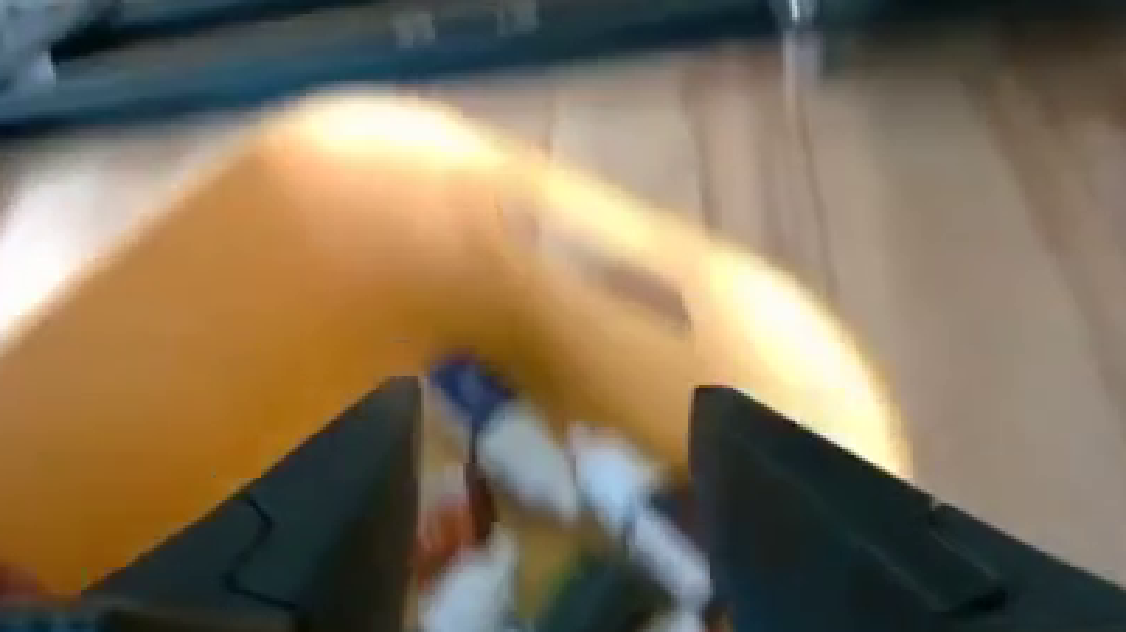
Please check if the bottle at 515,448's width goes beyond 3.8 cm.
No.
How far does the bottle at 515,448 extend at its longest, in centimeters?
I'd put the bottle at 515,448 at 4.4 cm.
